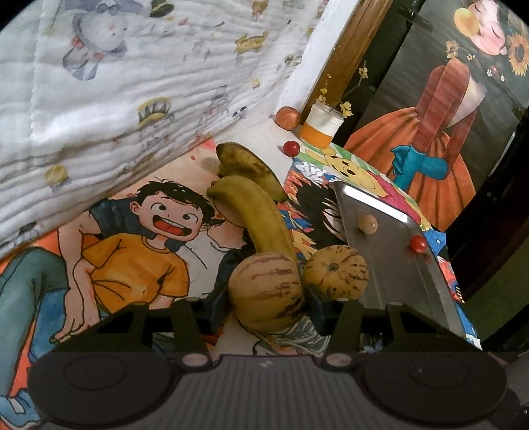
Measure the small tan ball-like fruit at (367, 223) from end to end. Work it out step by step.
Actual size ≈ 2.9 cm
Edges: (367, 214), (367, 235)
Size in the image = 235 - 214 = 21 px
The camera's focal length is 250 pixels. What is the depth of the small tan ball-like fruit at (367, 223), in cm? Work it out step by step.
Depth = focal length * actual size / size in the image = 250 * 2.9 / 21 = 34.5 cm
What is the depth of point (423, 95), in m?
0.649
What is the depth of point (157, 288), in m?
0.151
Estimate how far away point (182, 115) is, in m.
0.187
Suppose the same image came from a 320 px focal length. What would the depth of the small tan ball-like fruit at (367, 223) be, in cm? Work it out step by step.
Depth = focal length * actual size / size in the image = 320 * 2.9 / 21 = 44.2 cm
